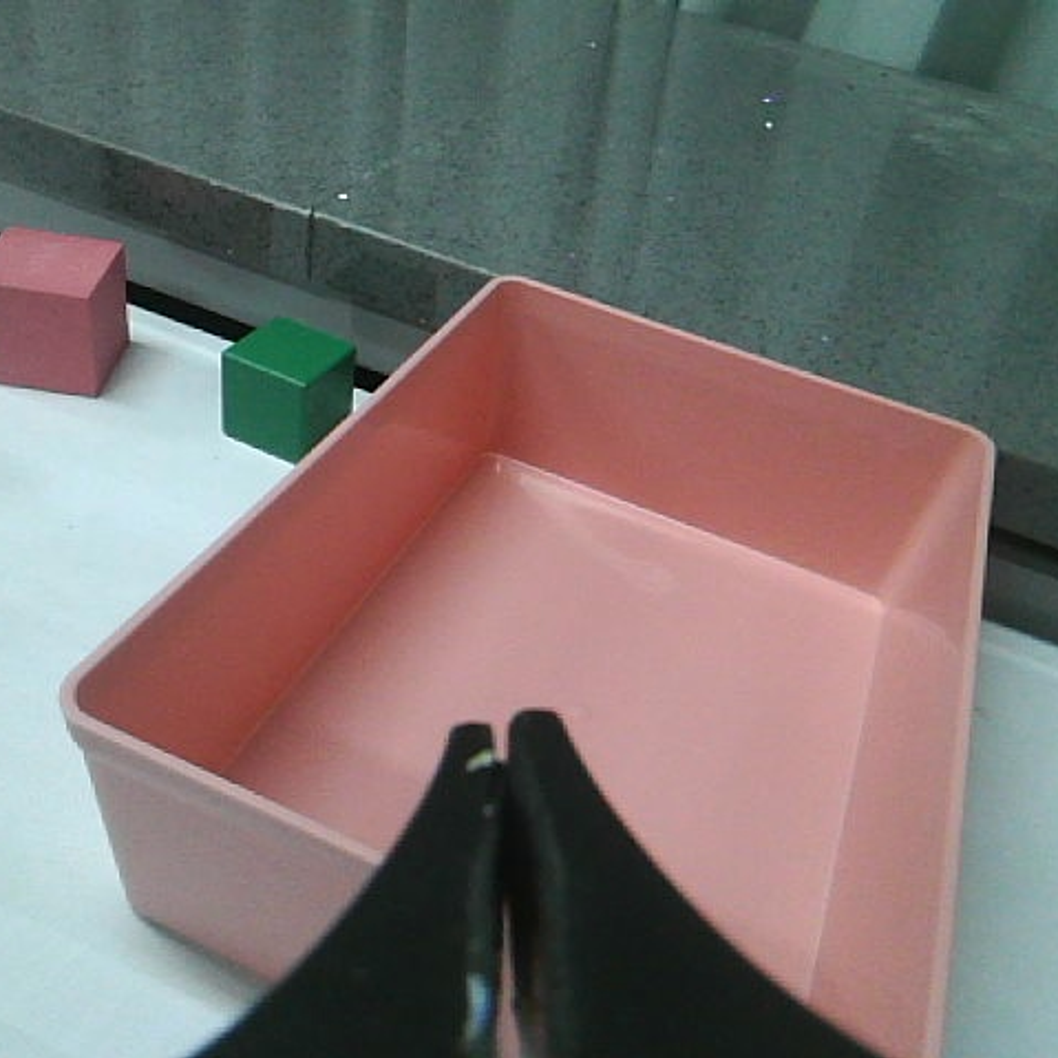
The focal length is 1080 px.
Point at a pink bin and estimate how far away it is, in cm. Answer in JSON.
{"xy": [604, 517], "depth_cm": 55.3}
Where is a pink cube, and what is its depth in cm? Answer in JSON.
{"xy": [45, 292], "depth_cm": 53.5}
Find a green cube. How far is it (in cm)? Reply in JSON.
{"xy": [286, 381], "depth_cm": 52.8}
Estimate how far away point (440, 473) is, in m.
0.52
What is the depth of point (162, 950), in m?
0.35
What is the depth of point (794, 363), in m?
0.53
